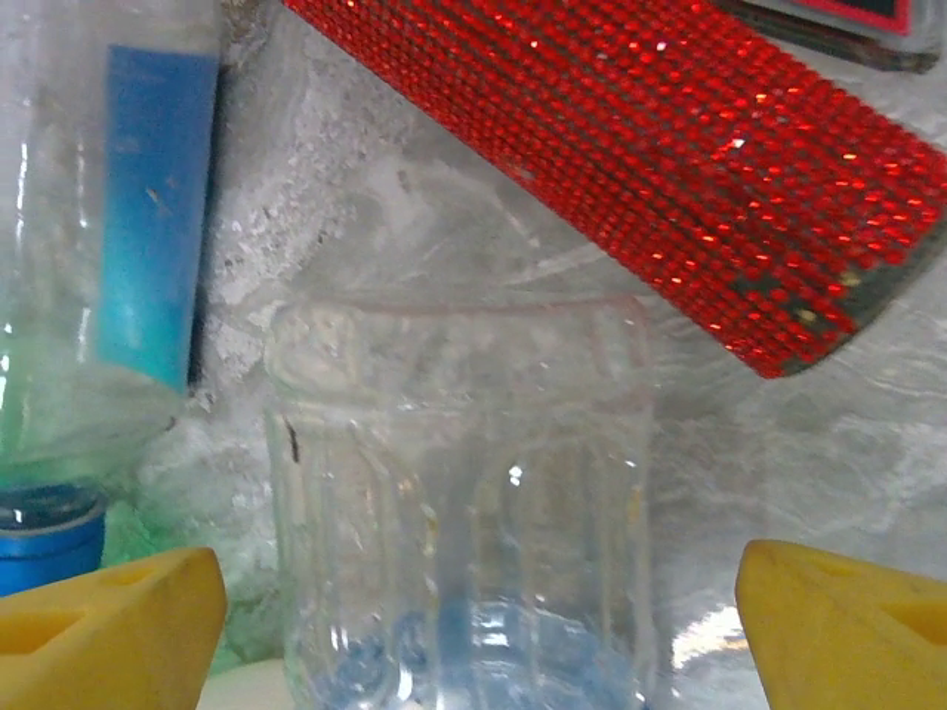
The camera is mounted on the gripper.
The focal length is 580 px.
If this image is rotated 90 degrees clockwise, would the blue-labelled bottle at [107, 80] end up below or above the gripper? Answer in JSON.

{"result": "above"}

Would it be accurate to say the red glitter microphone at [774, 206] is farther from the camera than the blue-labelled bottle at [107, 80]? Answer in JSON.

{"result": "no"}

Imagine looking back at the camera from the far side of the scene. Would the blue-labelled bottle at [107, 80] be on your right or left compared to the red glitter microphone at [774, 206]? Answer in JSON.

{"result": "right"}

